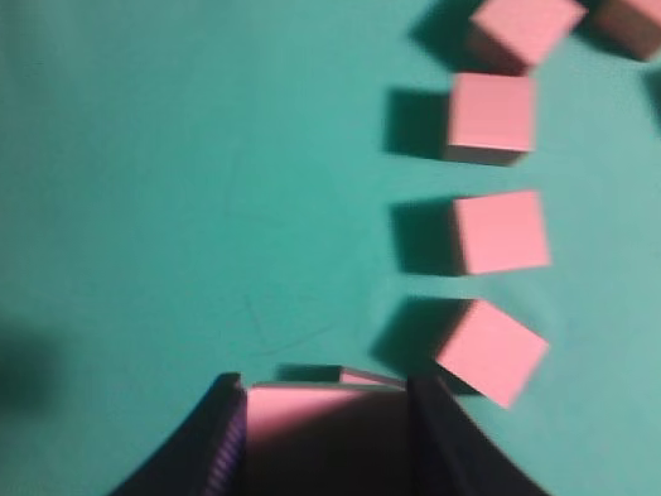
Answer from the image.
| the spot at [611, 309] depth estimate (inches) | 10.5 |
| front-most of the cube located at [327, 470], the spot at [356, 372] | cube located at [327, 470] |
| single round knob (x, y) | No single round knob in this image |
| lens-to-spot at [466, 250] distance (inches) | 9.5 |
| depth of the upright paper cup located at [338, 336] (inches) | Can't see any upright paper cup |
